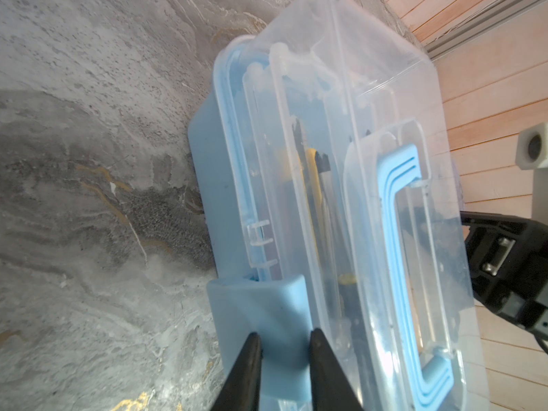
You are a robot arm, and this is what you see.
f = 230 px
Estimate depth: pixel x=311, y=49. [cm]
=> 9.7 cm
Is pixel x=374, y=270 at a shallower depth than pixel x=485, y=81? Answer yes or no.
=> yes
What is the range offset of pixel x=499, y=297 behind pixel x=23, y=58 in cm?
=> 2.8 cm
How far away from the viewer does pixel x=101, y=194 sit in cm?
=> 14.3 cm
